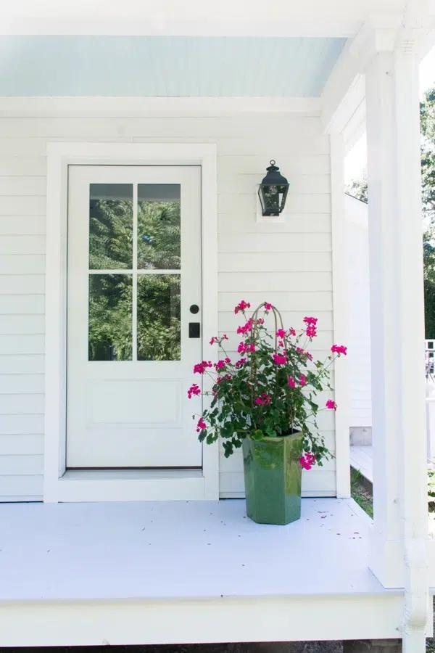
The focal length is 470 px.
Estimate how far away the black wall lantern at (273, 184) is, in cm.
261.7
